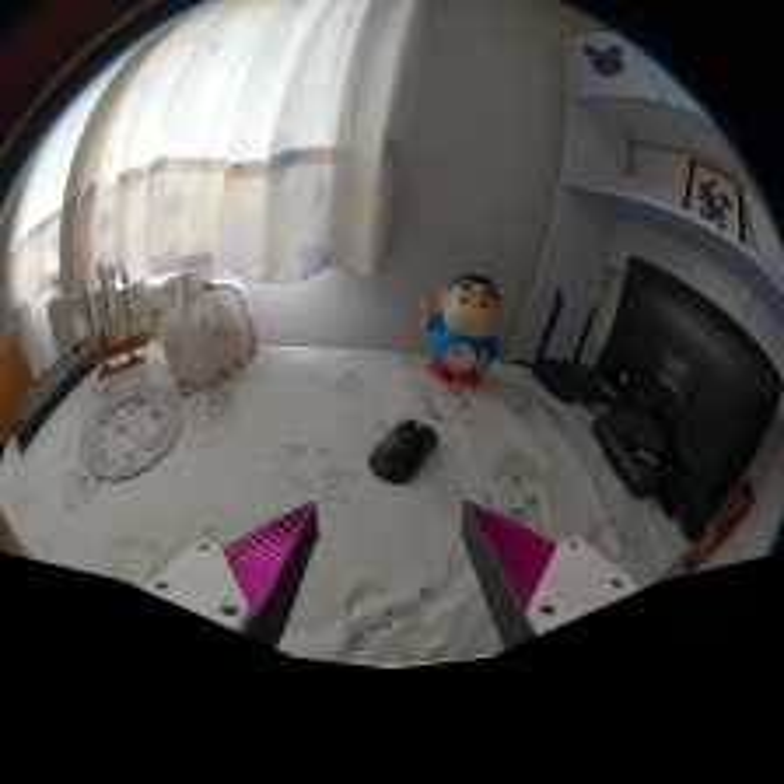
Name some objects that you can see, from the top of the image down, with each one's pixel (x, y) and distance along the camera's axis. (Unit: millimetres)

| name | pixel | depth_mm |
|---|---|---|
| white ceramic pitcher | [201, 344] | 431 |
| cartoon boy figurine | [463, 348] | 564 |
| black computer mouse | [404, 449] | 412 |

